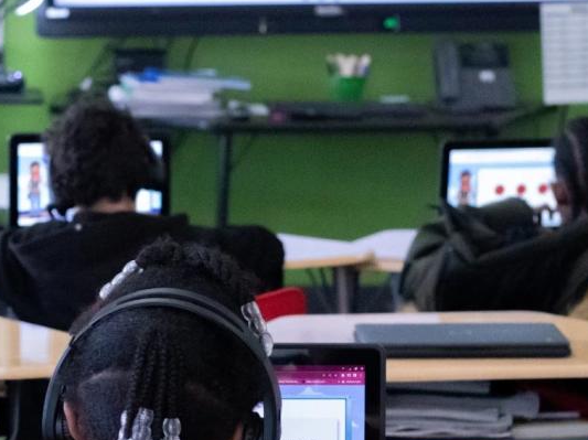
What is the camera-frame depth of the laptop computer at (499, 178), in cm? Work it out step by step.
Edge pixels: (440, 183), (554, 183)
Real size across the view ≈ 30.7 cm
Apparent size = 554 - 440 = 114 px
Focal length ≈ 1800 px
Depth = focal length × real size / apparent size = 1800 × 30.7 / 114 = 484.7 cm
